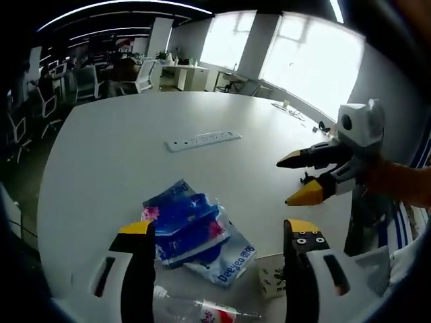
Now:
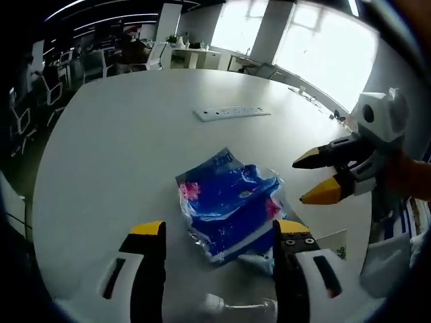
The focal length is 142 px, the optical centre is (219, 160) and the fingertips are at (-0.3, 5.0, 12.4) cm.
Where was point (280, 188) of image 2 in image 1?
[221, 214]
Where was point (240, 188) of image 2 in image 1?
[188, 213]
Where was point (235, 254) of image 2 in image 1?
[181, 262]
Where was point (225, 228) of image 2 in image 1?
[175, 242]
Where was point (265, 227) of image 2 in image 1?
[209, 243]
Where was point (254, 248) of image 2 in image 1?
[201, 258]
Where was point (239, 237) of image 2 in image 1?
[185, 249]
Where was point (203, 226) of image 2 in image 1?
[156, 239]
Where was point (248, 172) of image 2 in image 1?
[198, 200]
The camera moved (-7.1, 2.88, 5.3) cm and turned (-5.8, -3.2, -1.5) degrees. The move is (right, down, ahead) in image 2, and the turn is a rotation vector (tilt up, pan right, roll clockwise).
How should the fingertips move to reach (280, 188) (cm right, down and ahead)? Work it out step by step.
Match in image 1: (221, 214)
Lens distortion: too large to triangulate
Estimated depth ≈ 19.5 cm
Right of the camera ≈ 9.1 cm
Down from the camera ≈ 4.3 cm
Offset = (right, down, depth) - fingertips = (9.1, 4.3, 19.5) - (-0.3, 5.0, 12.4) = (9.4, -0.7, 7.1) cm
If I closed now, would that point be between the fingertips? no
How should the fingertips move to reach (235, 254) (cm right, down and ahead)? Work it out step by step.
Match in image 1: (181, 262)
Lens distortion: too large to triangulate
Estimated depth ≈ 14.0 cm
Right of the camera ≈ 1.9 cm
Down from the camera ≈ 11.2 cm
Offset = (right, down, depth) - fingertips = (1.9, 11.2, 14.0) - (-0.3, 5.0, 12.4) = (2.2, 6.2, 1.6) cm
If I closed now, would that point be between the fingertips? no
